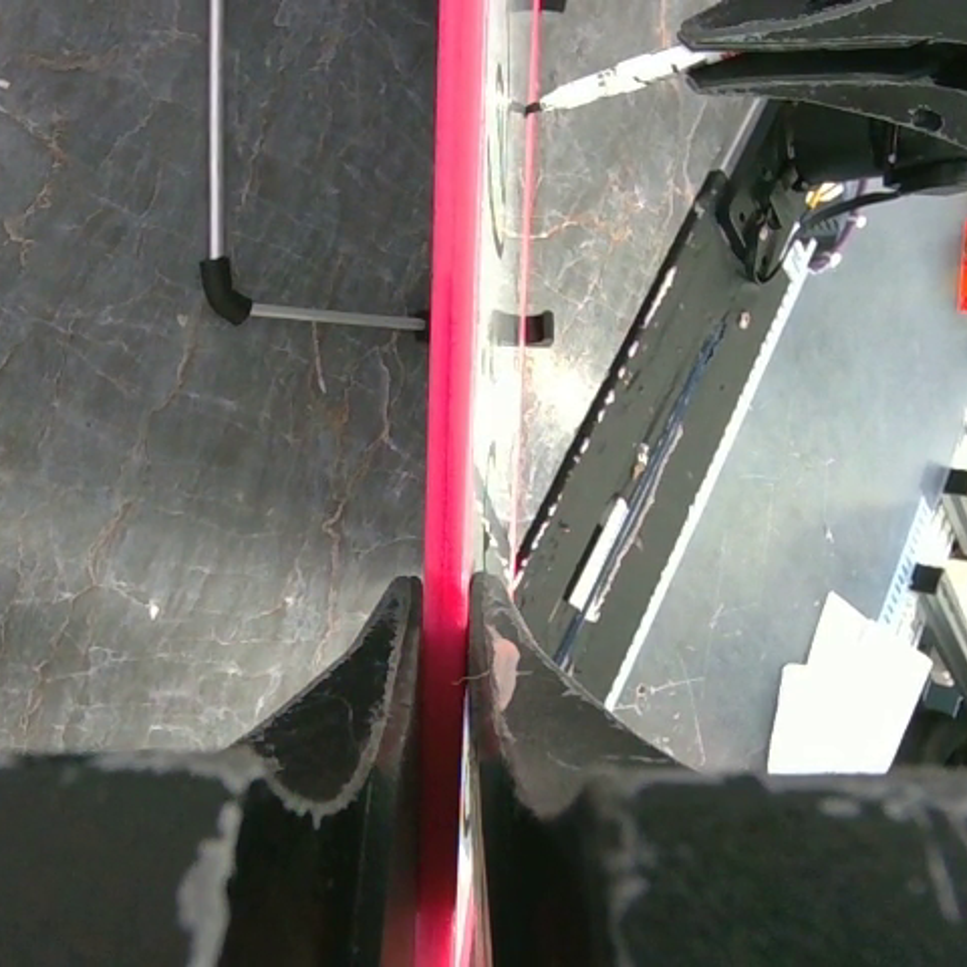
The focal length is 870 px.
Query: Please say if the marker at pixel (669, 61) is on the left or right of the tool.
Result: Right
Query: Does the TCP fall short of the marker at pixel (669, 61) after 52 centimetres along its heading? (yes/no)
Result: No
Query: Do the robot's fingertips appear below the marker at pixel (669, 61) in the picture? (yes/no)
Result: Yes
